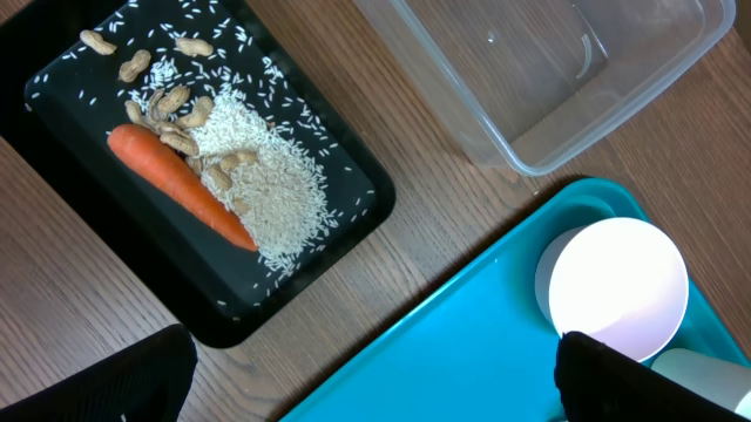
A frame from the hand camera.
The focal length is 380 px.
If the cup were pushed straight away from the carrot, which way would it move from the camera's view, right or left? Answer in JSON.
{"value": "right"}
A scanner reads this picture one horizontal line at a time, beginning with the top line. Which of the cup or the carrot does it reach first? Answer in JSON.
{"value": "the carrot"}
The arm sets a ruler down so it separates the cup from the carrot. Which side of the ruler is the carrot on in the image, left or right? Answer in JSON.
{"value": "left"}
